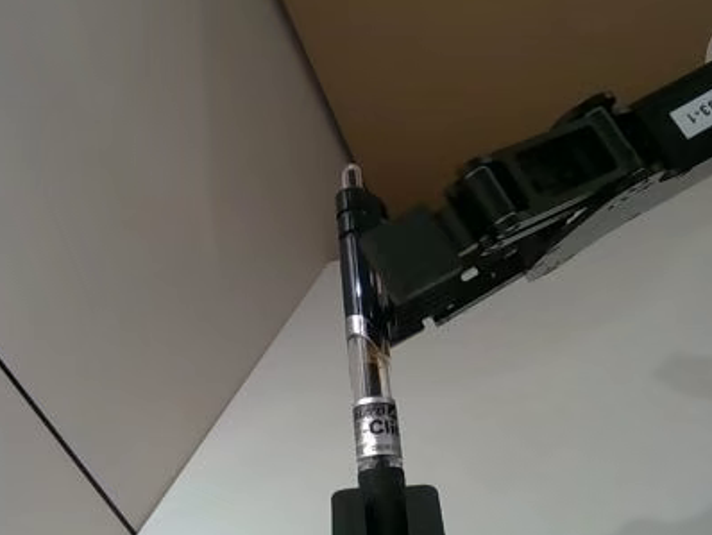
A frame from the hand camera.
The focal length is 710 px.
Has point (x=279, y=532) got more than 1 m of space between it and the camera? No.
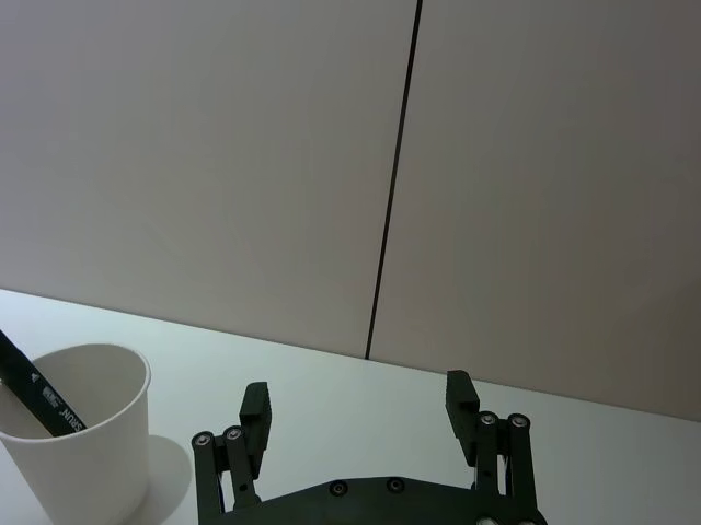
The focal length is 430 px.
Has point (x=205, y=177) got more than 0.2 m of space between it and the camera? Yes.
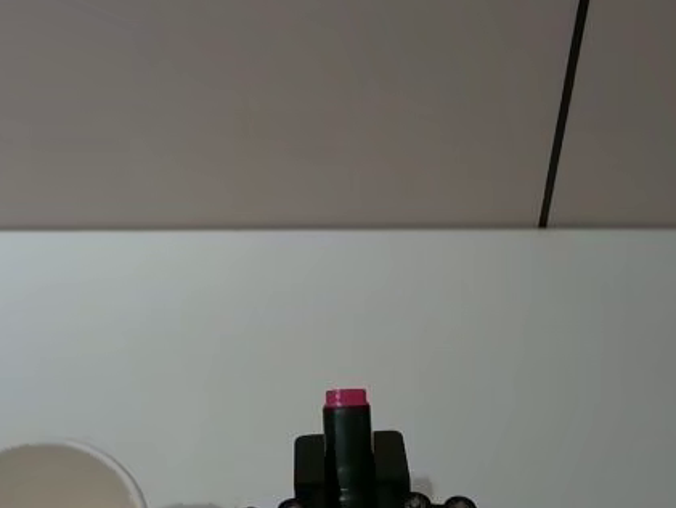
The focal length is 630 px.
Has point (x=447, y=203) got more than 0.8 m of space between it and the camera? No.
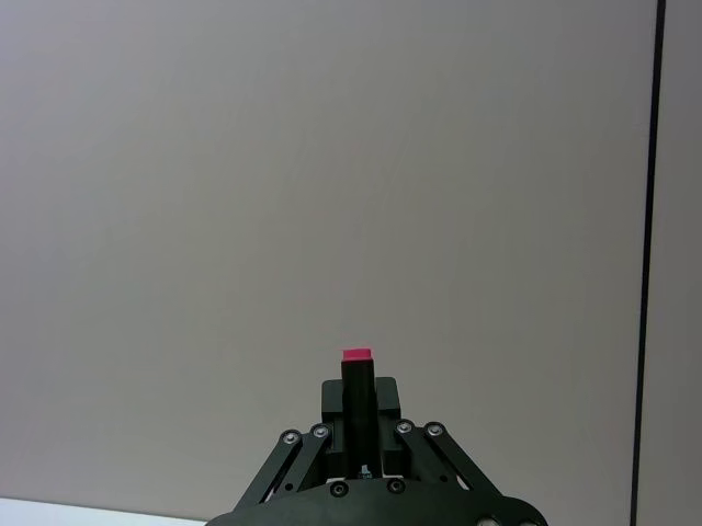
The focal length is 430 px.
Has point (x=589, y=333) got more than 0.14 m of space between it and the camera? Yes.
